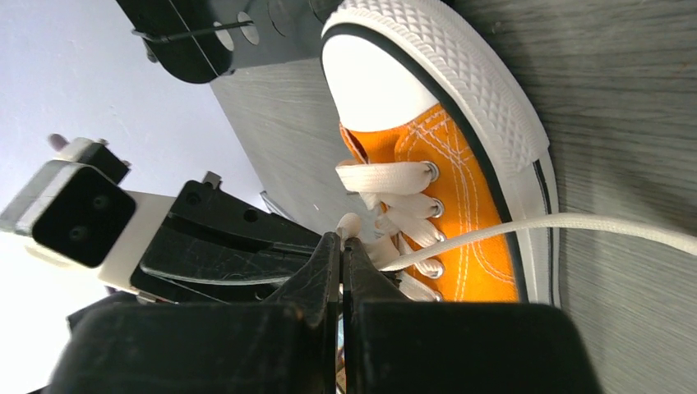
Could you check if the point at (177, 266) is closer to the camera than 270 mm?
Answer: yes
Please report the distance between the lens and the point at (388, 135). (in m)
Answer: approx. 0.139 m
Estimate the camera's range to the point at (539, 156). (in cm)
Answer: approx. 12.7 cm
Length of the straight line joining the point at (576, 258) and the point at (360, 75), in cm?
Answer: approx. 11.9 cm
